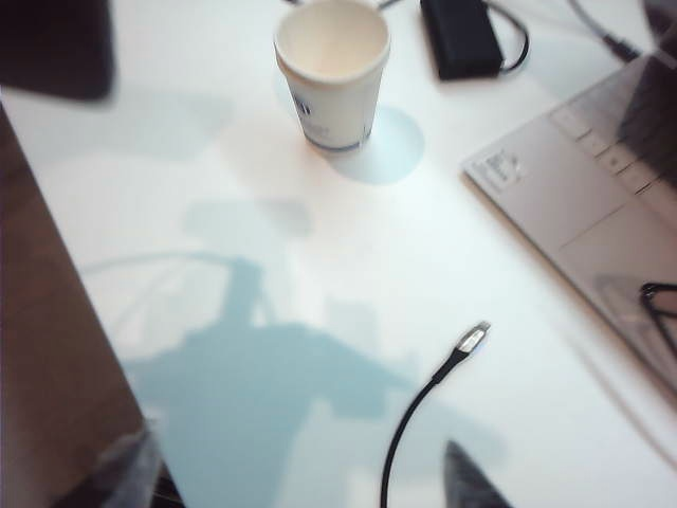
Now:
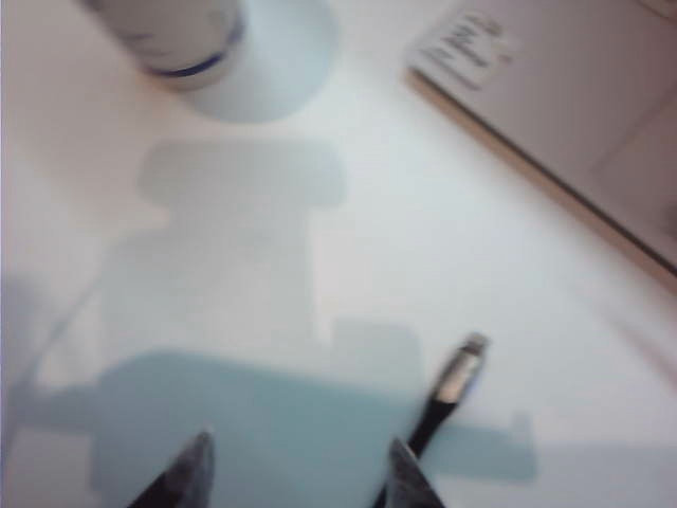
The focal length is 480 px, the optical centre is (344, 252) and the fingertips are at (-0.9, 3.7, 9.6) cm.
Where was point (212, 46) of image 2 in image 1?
[355, 139]
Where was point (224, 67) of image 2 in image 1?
[357, 150]
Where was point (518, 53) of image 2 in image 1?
[526, 177]
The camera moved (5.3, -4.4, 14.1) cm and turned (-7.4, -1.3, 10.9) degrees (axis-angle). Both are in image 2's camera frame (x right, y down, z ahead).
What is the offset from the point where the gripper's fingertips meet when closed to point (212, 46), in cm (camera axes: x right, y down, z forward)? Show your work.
Match in image 1: (355, 139)
Lens distortion: small
Without the rotation = (355, 139) rotated by (7.4, 1.3, -10.9) degrees = (338, 70)
Parallax in x = 338 - 212 = 126 px
Pixels from centre = 338 - 344 = -6 px
Depth = (focal length × move right - pixels from centre × move ahead) / parallax = (480 × 5.3 - (-6) × 14.1) / 126 = (2544 - (-84.6)) / 126 = 2628.6 / 126 = 20.9 cm
Right of the camera = (x - centre x) × depth / focal length = (212 - 344) × 20.9 / 480 = -5.7 cm
Down from the camera = (y - centre y) × depth / focal length = (46 - 252) × 20.9 / 480 = -9.0 cm
From the fingertips = (right, down, depth) - fingertips = (-5.7, -9.0, 20.9) - (-0.9, 3.7, 9.6) = (-4.8, -12.7, 11.3) cm
Would the fingertips close on that exact spot? no
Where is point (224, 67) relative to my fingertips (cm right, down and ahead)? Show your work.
Match in image 1: (357, 150)
Lens distortion: small
Without the rotation = (357, 150) rotated by (7.4, 1.3, -10.9) degrees = (342, 82)
Parallax in x = 342 - 224 = 118 px
Pixels from centre = 342 - 344 = -2 px
Depth = (focal length × move right - pixels from centre × move ahead) / parallax = (480 × 5.3 - (-2) × 14.1) / 118 = (2544 - (-28.2)) / 118 = 2572.2 / 118 = 21.8 cm
Right of the camera = (x - centre x) × depth / focal length = (224 - 344) × 21.8 / 480 = -5.5 cm
Down from the camera = (y - centre y) × depth / focal length = (67 - 252) × 21.8 / 480 = -8.4 cm
From the fingertips = (right, down, depth) - fingertips = (-5.5, -8.4, 21.8) - (-0.9, 3.7, 9.6) = (-4.6, -12.1, 12.2) cm
Would the fingertips close on that exact spot? no
